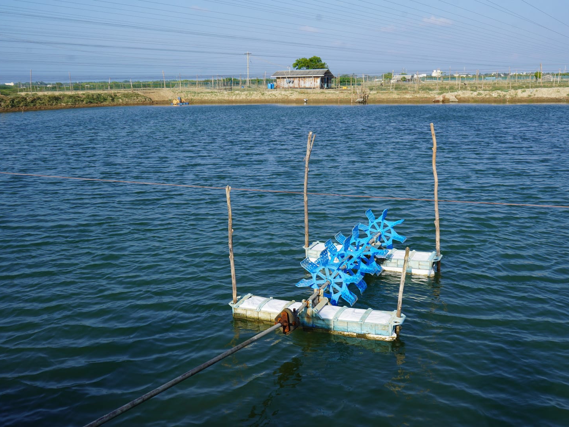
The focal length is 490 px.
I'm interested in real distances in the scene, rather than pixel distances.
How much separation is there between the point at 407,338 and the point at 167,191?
20.0 metres

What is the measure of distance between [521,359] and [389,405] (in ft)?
13.3

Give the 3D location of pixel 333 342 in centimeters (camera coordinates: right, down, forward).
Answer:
(141, 370, 1393)

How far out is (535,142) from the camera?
4539 centimetres

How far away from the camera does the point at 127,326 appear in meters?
14.9

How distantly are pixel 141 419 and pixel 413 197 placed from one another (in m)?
20.2

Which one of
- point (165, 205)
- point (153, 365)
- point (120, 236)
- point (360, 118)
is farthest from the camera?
point (360, 118)

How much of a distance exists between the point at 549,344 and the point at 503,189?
17.3 metres

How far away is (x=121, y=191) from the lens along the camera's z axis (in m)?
30.2

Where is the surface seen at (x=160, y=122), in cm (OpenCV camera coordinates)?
(-1808, -1327, 7183)

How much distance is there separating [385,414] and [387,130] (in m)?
50.2

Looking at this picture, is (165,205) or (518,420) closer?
(518,420)

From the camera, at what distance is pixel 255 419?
11.1 metres

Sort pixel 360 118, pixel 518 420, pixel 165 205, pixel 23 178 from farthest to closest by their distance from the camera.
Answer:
pixel 360 118, pixel 23 178, pixel 165 205, pixel 518 420

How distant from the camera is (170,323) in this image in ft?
49.5

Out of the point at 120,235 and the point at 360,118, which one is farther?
the point at 360,118

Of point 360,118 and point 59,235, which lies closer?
point 59,235

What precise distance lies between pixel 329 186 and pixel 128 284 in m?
16.0

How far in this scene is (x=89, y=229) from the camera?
2300 centimetres

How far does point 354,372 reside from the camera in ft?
41.4

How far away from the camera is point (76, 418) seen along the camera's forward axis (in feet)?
36.5

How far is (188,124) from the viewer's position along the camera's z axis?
68.9 meters

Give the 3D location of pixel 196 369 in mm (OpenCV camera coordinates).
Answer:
(-1779, 3184, 9988)
